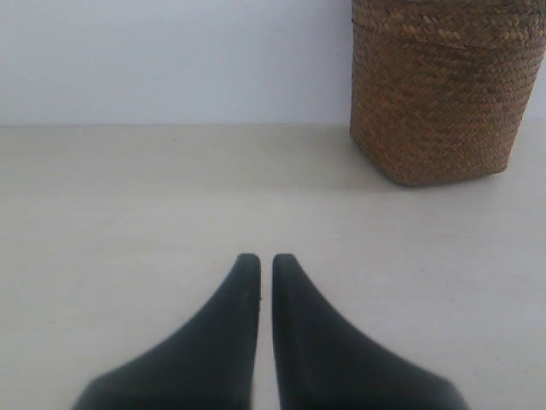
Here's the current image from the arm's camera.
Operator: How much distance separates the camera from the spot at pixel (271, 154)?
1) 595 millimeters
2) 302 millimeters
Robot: 1
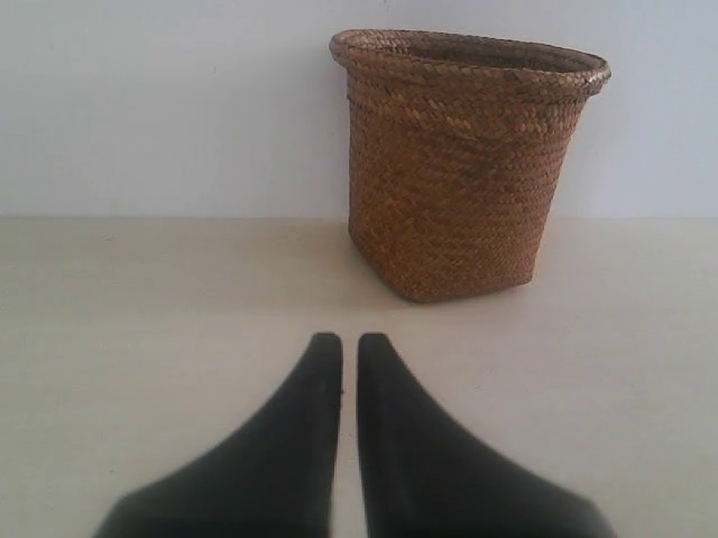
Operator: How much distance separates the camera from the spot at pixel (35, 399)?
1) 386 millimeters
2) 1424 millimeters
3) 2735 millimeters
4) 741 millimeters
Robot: 1
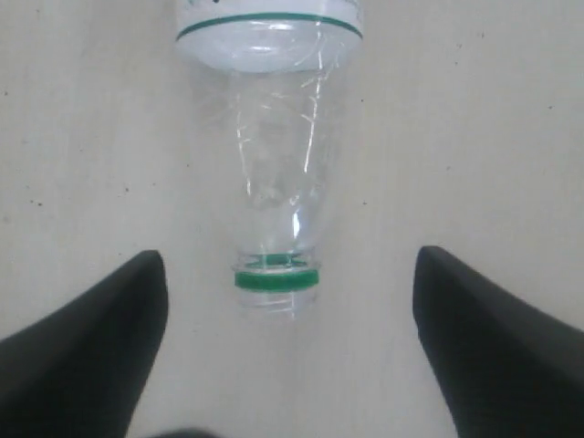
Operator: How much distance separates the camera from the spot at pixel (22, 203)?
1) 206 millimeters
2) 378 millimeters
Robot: 1
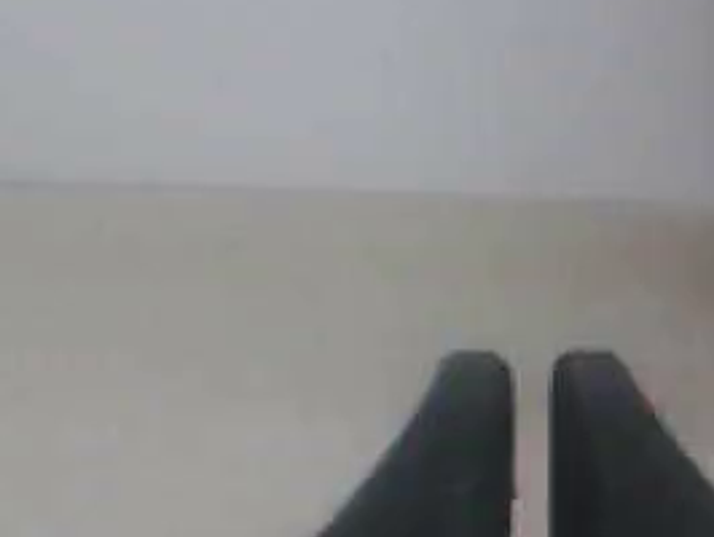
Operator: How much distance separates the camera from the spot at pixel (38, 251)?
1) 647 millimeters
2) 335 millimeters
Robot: 1
